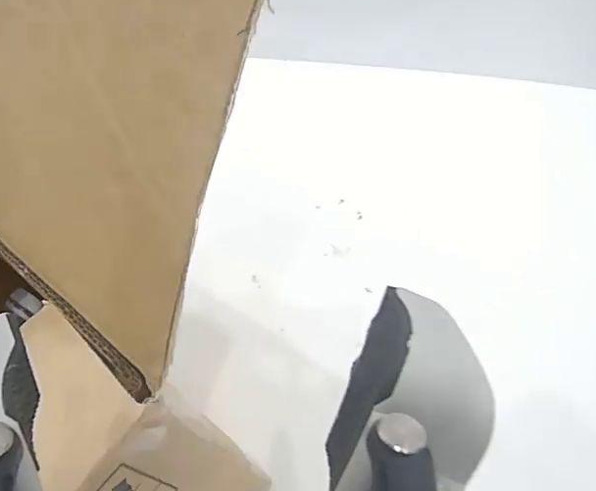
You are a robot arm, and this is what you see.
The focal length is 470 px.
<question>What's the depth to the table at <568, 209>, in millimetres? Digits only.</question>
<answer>337</answer>
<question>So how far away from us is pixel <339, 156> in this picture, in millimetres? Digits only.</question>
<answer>411</answer>
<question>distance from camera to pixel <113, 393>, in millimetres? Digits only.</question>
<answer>160</answer>
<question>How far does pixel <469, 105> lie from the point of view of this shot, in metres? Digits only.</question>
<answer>0.41</answer>
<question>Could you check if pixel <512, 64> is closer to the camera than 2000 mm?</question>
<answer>yep</answer>
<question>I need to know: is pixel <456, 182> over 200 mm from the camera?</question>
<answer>yep</answer>
